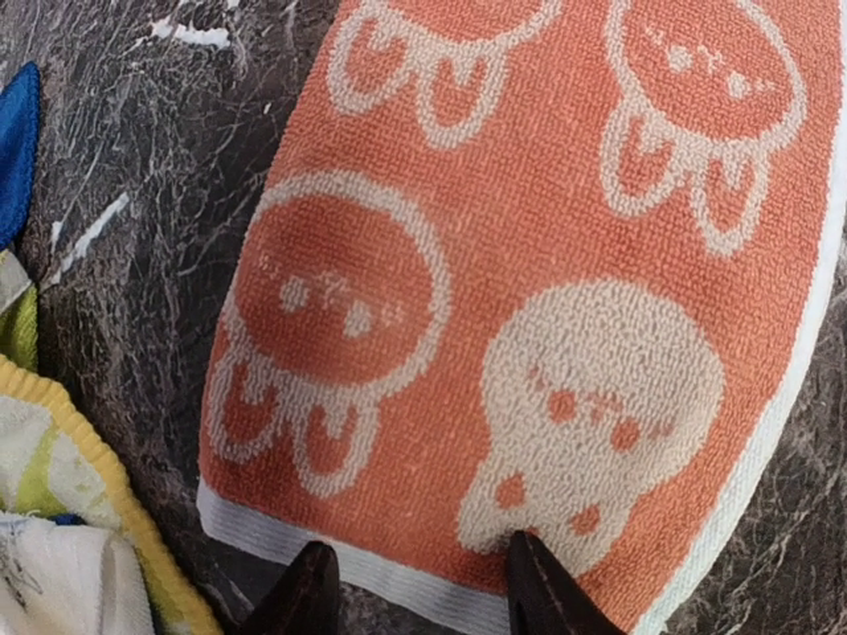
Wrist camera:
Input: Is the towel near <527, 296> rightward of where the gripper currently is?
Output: yes
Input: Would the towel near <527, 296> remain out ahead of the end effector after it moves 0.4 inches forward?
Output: yes
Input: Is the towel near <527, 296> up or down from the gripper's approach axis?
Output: up
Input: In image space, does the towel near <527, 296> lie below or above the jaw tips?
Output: above
